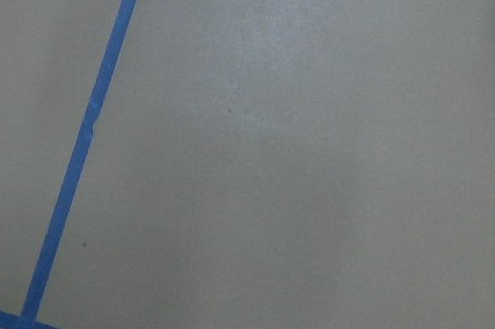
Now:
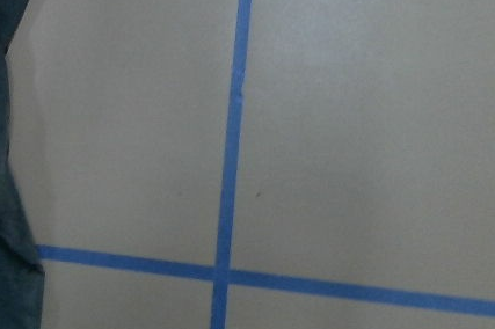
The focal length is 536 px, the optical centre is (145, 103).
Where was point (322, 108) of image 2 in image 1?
[174, 161]
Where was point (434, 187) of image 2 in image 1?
[268, 267]
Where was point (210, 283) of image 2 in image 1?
out of view
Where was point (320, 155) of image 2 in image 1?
[159, 213]
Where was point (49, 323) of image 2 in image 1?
out of view
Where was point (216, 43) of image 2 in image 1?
[78, 68]
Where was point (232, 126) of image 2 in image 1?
[74, 164]
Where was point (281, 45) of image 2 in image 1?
[146, 84]
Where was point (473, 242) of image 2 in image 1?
out of view
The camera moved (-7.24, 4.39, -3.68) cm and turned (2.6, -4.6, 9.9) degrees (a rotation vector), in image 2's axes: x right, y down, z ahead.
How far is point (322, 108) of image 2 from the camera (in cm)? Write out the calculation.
In image 1: (174, 161)
Lens distortion: small
With the camera's turn undone = (174, 161) rotated by (-2.6, 4.6, -9.9) degrees = (229, 177)
Parallax in x = 229 - 322 = -93 px
Pixels from centre = 229 - 145 = 84 px
Depth = (focal length * move right - pixels from centre * move ahead) / parallax = (536 * (-7.24) - 84 * (-3.68)) / (-93) = (-3880.64 - (-309.12)) / (-93) = -3571.52 / (-93) = 38.4 cm
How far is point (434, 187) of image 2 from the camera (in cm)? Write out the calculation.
In image 1: (268, 267)
Lens distortion: small
With the camera's turn undone = (268, 267) rotated by (-2.6, 4.6, -9.9) degrees = (346, 270)
Parallax in x = 346 - 434 = -88 px
Pixels from centre = 346 - 145 = 201 px
Depth = (focal length * move right - pixels from centre * move ahead) / parallax = (536 * (-7.24) - 201 * (-3.68)) / (-88) = (-3880.64 - (-739.68)) / (-88) = -3140.96 / (-88) = 35.7 cm
